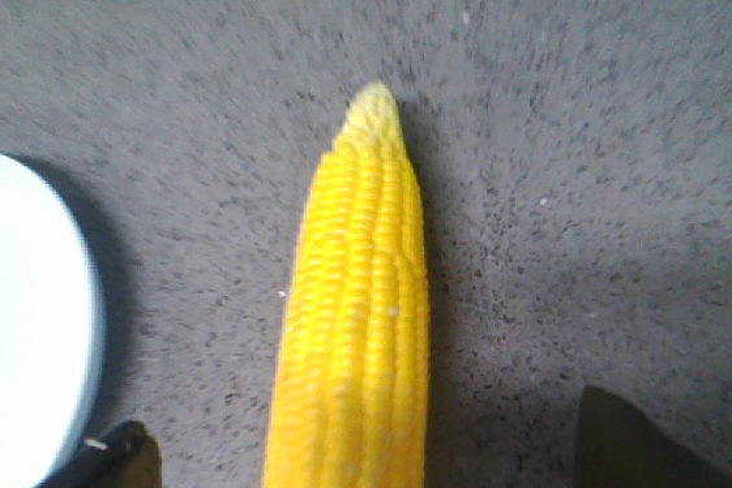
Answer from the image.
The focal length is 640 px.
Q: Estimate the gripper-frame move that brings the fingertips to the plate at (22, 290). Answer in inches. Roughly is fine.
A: left by 6 inches, down by 1 inch and forward by 6 inches
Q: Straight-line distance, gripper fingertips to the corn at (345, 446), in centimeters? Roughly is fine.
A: 6 centimeters
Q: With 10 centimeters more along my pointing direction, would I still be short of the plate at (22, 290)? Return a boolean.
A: true
